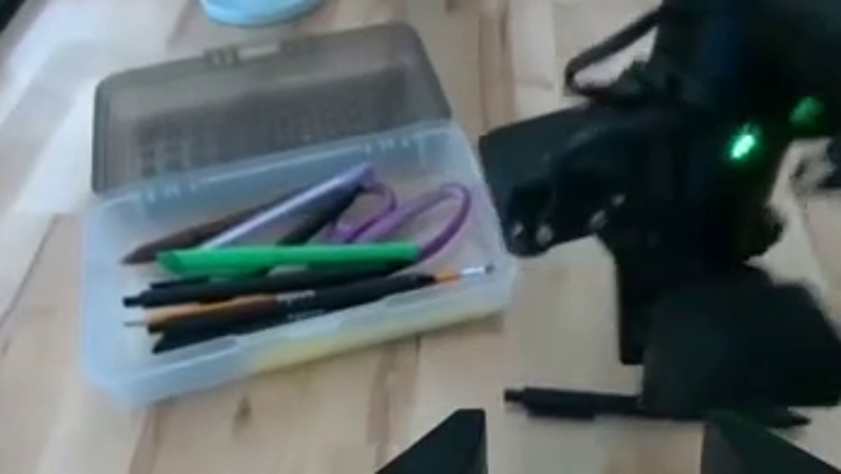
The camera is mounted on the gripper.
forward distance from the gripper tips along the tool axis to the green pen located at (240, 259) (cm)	29
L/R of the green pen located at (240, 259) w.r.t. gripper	left
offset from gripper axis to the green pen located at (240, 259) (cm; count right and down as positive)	(-16, 6)
